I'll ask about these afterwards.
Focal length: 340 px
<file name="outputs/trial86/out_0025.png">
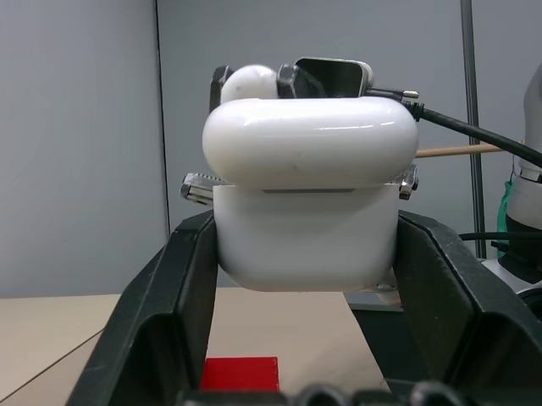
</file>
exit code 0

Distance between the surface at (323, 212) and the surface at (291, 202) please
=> roughly 0.8 cm
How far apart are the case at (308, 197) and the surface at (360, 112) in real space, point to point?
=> roughly 2.4 cm
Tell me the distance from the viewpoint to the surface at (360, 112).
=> roughly 7.2 cm
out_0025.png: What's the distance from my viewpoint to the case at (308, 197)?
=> roughly 8.4 cm
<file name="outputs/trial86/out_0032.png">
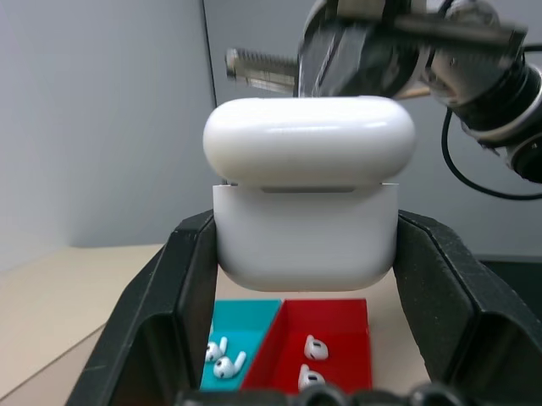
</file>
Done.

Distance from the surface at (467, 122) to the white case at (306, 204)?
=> roughly 24.3 cm
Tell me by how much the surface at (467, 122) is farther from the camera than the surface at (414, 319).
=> roughly 18.9 cm
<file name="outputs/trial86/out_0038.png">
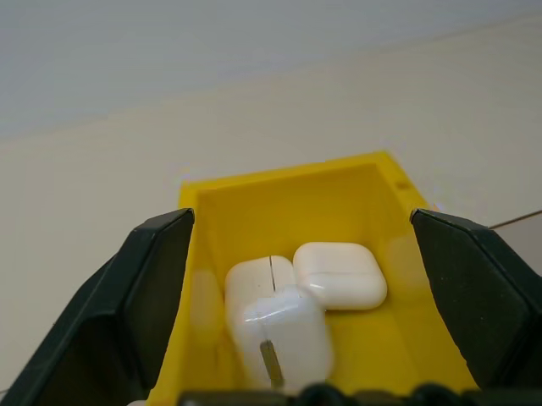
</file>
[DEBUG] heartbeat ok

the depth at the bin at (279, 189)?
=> roughly 17.3 cm
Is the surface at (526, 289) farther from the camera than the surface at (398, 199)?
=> no
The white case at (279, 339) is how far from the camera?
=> roughly 15.7 cm
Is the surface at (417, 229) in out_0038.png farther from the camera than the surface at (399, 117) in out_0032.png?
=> yes
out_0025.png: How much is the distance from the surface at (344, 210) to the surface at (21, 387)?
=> roughly 43.9 cm
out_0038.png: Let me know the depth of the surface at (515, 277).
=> roughly 6.4 cm
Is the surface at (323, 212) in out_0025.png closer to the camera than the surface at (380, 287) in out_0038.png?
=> yes
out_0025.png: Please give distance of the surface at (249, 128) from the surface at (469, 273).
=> roughly 5.3 cm
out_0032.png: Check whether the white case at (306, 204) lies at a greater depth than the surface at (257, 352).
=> no
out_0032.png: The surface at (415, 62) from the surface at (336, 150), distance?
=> roughly 11.1 cm
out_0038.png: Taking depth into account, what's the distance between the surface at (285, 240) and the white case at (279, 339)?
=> roughly 5.4 cm
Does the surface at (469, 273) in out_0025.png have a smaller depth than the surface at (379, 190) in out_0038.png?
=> yes
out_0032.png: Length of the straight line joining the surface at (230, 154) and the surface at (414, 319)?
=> roughly 5.6 cm
